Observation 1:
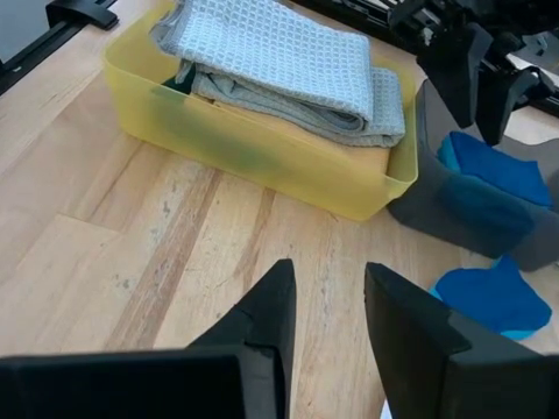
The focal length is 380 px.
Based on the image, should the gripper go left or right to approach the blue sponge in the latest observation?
Right.

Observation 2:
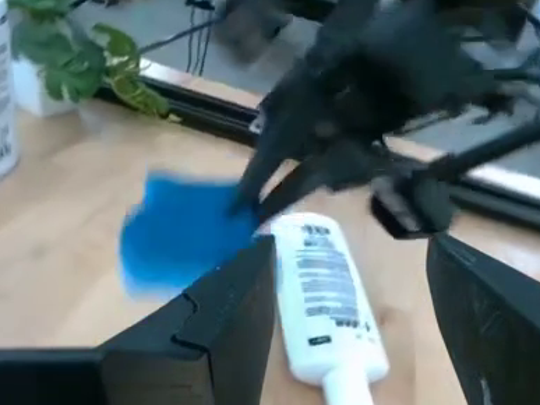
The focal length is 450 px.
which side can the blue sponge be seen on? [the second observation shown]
Left.

